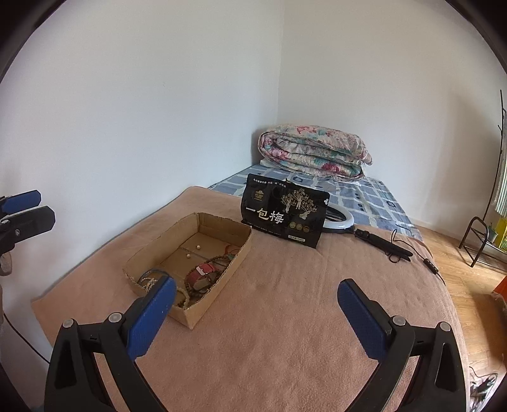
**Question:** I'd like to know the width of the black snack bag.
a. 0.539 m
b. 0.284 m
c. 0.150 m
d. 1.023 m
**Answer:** c

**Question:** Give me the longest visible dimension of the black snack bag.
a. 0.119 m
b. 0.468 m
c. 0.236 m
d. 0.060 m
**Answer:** c

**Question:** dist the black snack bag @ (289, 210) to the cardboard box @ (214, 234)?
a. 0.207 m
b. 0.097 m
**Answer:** a

